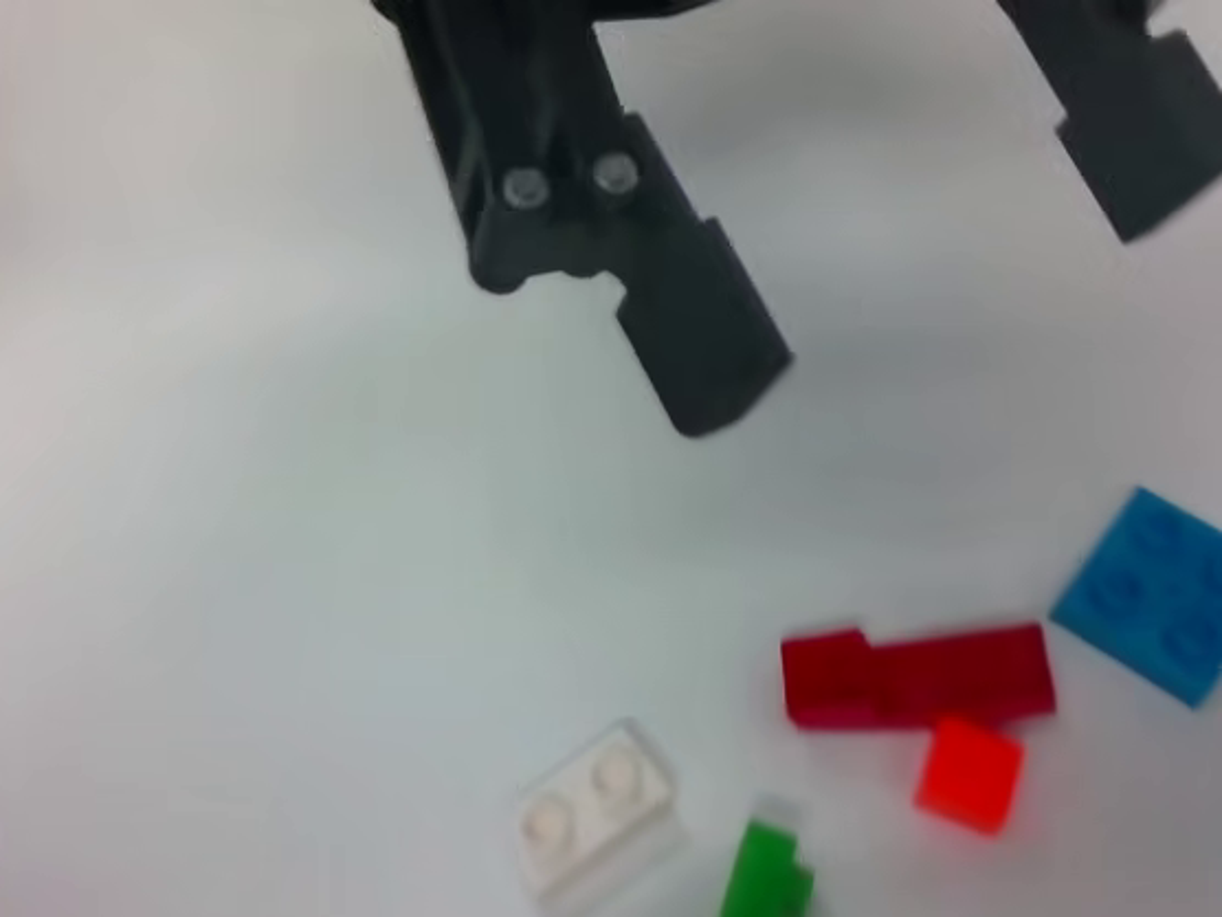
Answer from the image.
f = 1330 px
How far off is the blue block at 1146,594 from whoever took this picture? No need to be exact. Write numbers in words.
Twenty-six centimetres
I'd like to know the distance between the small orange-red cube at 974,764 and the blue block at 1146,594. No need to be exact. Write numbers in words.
Five centimetres
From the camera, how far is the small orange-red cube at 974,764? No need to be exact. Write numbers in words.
Twenty-five centimetres
